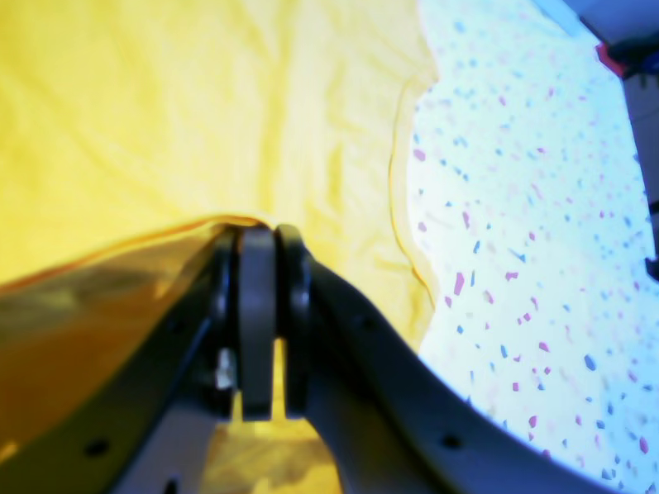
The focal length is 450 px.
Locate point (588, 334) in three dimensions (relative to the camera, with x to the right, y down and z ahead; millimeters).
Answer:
(235, 82, 449)

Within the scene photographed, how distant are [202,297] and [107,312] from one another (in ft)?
0.421

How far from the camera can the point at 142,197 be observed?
8.75 inches

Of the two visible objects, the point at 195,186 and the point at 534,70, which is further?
the point at 534,70

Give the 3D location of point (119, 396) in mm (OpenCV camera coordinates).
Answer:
(-31, 22, 62)

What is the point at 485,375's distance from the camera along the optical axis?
0.337m

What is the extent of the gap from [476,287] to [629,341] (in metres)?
0.235

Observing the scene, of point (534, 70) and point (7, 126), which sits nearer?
point (7, 126)

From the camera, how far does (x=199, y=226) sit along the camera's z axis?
233 millimetres

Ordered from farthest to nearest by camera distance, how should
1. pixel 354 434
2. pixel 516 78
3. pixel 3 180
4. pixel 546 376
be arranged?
1. pixel 516 78
2. pixel 546 376
3. pixel 3 180
4. pixel 354 434

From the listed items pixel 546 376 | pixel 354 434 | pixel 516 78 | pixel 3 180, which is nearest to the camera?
pixel 354 434

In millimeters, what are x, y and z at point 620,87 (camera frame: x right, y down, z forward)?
(441, -244, 771)

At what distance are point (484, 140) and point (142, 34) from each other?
32.5 cm

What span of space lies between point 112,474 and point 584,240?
55.4 centimetres

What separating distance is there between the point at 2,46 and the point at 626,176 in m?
0.715

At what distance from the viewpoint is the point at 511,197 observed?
17.97 inches

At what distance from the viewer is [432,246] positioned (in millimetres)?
351

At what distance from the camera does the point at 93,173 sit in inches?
8.26

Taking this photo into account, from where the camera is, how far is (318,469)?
22.6 centimetres

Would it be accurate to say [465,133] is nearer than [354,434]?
No

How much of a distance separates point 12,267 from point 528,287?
15.35 inches

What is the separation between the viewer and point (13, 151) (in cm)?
18.9

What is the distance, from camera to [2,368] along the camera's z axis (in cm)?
15.8
